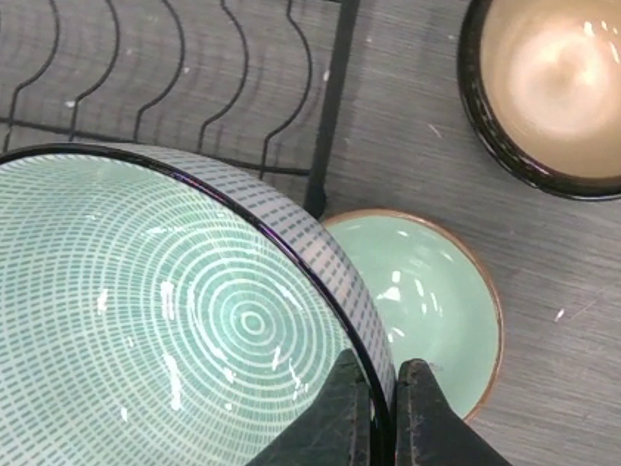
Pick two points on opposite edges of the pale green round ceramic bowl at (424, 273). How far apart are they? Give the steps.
Actual size ≈ 10.2 cm
Edges: (387, 209), (484, 401)
Size in pixels = sqrt((484 - 387)^2 + (401 - 209)^2) = 215 px
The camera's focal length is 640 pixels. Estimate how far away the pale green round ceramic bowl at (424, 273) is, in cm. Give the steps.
Depth = focal length * actual size / size in pixels = 640 * 10.2 / 215 = 30.4 cm
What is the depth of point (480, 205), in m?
0.356
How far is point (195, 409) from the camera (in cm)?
17.8
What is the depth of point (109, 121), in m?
0.363
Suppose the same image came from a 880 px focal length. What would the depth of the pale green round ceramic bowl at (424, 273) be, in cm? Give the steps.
Depth = focal length * actual size / size in pixels = 880 * 10.2 / 215 = 41.7 cm
